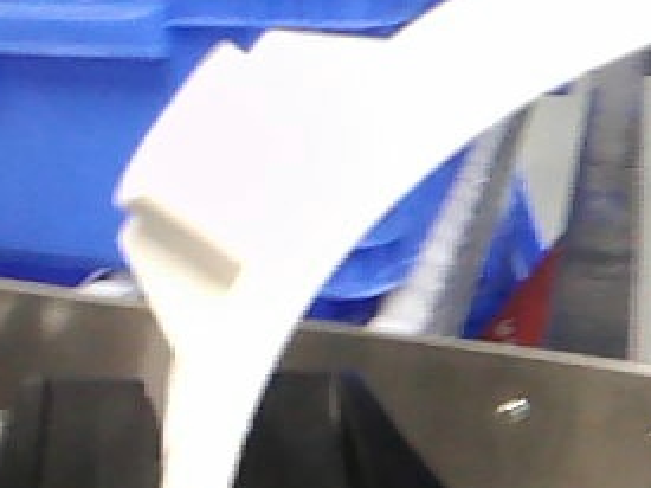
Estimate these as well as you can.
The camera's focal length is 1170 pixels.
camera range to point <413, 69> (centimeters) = 9.8
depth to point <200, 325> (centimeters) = 9.8
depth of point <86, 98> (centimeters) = 56.0
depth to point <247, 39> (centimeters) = 52.5
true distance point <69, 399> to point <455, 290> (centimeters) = 50.6
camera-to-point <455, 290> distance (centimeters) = 60.6
